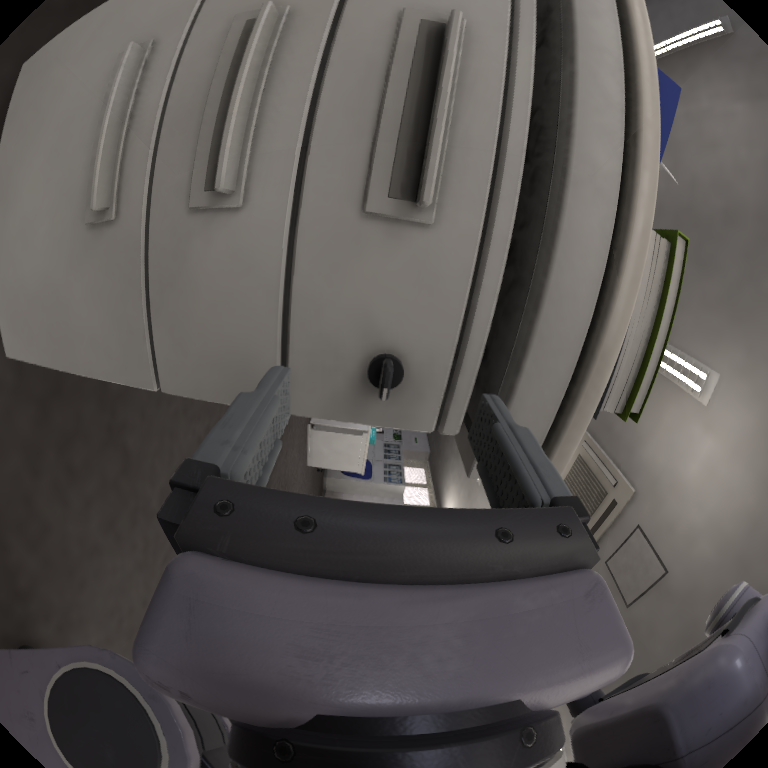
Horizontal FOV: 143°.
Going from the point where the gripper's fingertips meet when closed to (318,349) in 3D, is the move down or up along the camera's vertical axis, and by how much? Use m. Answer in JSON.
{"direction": "up", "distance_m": 0.032}

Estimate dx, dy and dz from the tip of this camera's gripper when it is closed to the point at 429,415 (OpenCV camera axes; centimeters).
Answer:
(3.0, 1.1, 5.3)

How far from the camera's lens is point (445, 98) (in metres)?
0.10

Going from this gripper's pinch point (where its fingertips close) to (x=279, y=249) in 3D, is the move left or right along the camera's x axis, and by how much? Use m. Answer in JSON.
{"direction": "left", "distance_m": 0.060}

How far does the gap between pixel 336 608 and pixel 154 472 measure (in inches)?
34.45

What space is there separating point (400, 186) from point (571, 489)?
9.987 ft

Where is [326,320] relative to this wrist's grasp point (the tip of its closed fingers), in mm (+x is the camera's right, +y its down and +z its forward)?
(-34, -48, 23)

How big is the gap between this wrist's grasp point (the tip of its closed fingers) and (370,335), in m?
0.05

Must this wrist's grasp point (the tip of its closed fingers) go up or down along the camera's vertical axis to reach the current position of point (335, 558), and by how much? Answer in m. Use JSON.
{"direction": "down", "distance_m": 0.022}

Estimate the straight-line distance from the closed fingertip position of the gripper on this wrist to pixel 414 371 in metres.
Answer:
0.05

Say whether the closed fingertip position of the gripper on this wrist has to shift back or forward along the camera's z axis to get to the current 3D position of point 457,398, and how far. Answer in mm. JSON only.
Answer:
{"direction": "forward", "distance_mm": 47}

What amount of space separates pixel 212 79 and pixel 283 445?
232.4cm

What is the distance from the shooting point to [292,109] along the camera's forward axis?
4.66 inches

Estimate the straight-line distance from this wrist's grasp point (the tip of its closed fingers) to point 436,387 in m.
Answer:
0.06

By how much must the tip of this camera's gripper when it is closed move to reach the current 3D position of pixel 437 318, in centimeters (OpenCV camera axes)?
(3.1, -4.9, 2.3)

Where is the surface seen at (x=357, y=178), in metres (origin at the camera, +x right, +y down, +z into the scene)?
(-0.014, -0.110, 0.140)

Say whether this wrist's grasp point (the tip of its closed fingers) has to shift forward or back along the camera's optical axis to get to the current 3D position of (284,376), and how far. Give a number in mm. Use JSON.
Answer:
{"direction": "back", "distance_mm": 20}

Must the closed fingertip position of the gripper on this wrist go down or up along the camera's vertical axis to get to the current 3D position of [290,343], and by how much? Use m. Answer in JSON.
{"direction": "up", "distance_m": 0.035}

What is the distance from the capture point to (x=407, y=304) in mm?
172

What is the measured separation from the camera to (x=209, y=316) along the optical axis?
17.2cm
